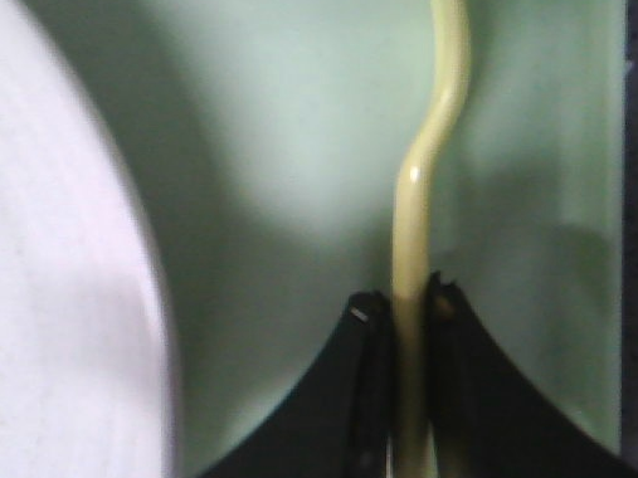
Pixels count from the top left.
The z-distance from the camera to the plate at column 86, row 385 is 5 inches.
To line up with the plate at column 86, row 385, the gripper must shift left.
